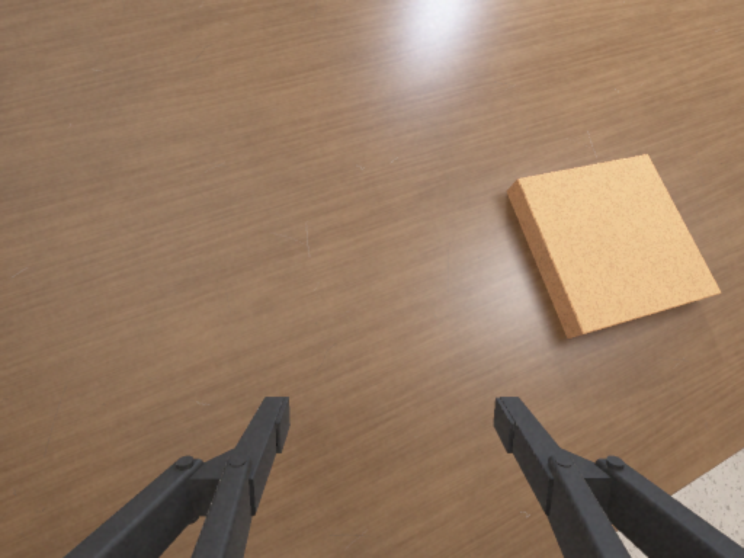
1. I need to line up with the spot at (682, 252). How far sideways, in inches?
right: 9.4
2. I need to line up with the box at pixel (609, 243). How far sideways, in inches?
right: 7.0
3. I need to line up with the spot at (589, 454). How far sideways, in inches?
right: 5.7
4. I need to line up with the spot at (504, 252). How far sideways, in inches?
right: 3.9
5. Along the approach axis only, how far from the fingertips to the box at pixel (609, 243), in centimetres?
17.1
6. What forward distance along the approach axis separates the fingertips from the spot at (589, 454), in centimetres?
10.5
